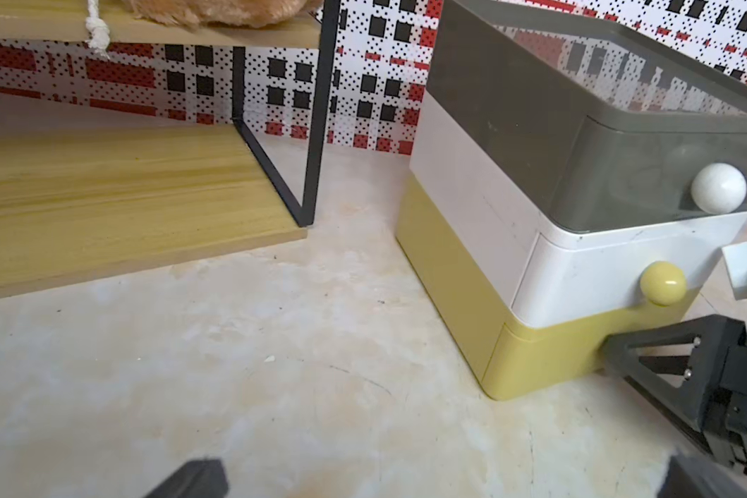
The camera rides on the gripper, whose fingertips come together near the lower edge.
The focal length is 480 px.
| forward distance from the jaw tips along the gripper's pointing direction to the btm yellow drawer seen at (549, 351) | 8 inches |
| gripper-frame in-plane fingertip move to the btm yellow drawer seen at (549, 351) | Right by 3 inches and down by 6 inches |
